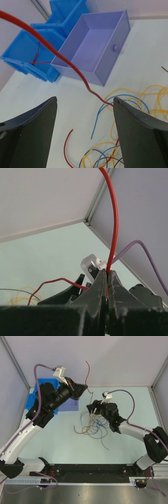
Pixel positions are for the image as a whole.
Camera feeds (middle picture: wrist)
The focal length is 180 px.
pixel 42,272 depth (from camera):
69 cm
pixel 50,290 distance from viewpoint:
66 cm
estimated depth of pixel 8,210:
67 cm
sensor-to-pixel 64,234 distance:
87 cm
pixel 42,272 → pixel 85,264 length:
40 cm
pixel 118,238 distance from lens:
94 cm
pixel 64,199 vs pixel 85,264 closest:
pixel 85,264
